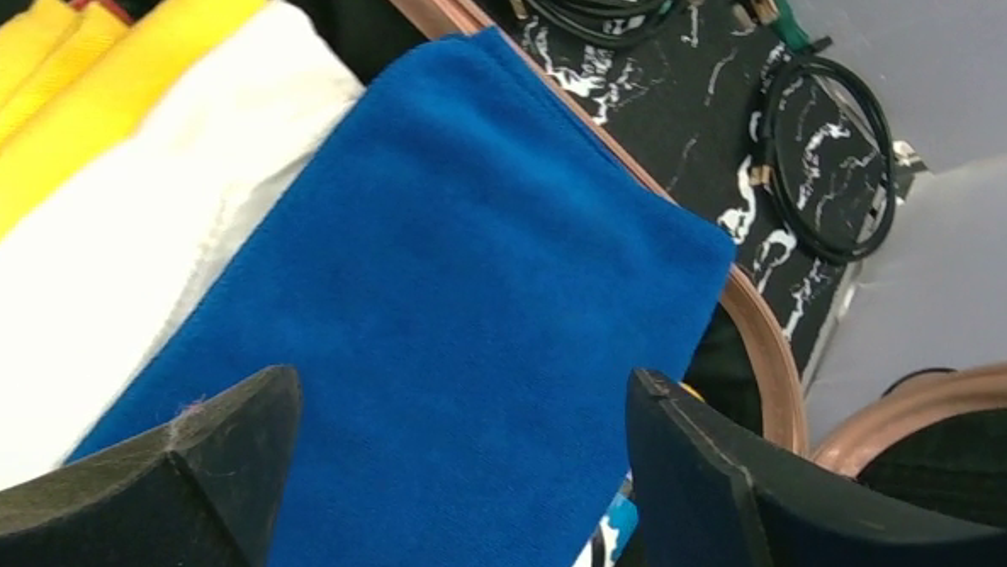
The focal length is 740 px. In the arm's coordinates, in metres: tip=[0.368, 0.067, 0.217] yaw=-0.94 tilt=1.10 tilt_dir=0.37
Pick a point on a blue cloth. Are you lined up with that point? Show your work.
Blue cloth: pixel (466, 272)
Where the gripper would land if it went straight down: (339, 397)
Gap right in the image ≈ 0.039 m
Gap up in the image ≈ 0.041 m
Image right, in the arm's axes = (cos(yaw), sin(yaw)) = (cos(-0.94), sin(-0.94)) = (0.590, -0.808)
Image up, in the arm's axes = (-sin(yaw), cos(yaw)) = (0.808, 0.590)
Move = gap right × image right + gap up × image up = 0.039 × (0.590, -0.808) + 0.041 × (0.808, 0.590) = (0.056, -0.007) m
New position = tip + move = (0.368, 0.067) + (0.056, -0.007) = (0.424, 0.060) m
Distance to move = √(0.056² + (-0.007)²) = 0.056 m
Lined up (within 0.02 m)? 0.056 ≥ 0.02, so no
